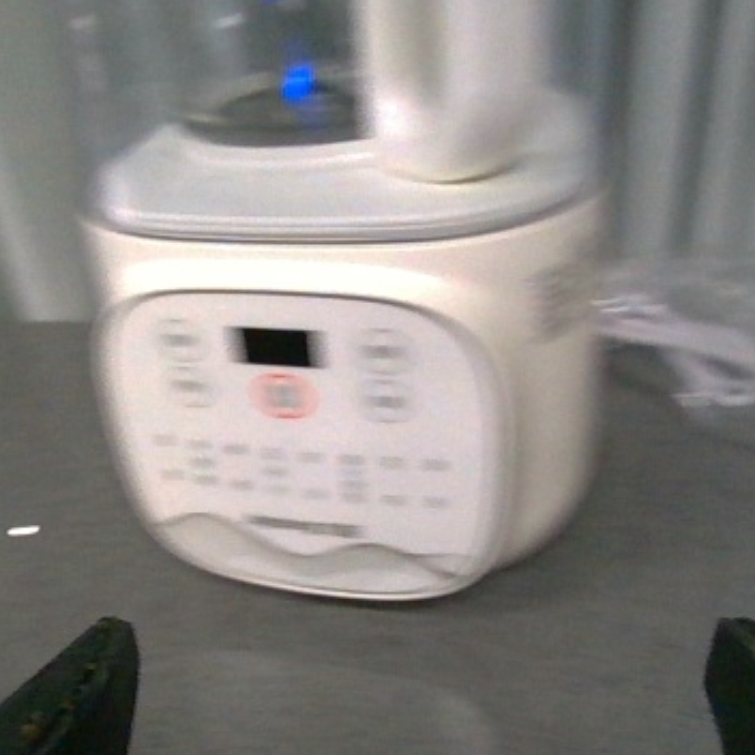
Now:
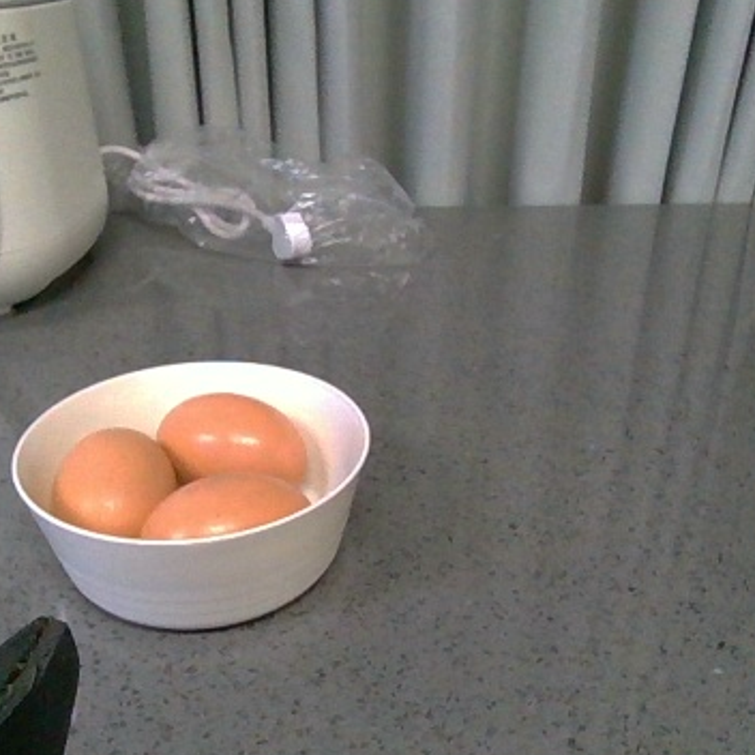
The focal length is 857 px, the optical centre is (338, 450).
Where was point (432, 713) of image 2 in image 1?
out of view
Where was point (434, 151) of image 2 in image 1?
out of view
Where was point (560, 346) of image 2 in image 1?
out of view
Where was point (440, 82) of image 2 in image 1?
out of view
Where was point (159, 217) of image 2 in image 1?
[627, 364]
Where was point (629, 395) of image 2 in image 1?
out of view
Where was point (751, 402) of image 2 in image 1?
out of view
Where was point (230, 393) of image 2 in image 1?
out of view
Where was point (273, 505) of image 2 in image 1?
out of view
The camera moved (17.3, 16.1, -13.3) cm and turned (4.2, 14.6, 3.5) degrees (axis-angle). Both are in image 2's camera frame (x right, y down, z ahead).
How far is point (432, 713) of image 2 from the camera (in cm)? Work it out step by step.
Match in image 1: out of view, so can't triangulate
Estimated depth ≈ 24.7 cm
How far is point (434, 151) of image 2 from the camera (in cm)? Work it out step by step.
Match in image 1: out of view, so can't triangulate
Estimated depth ≈ 70.5 cm
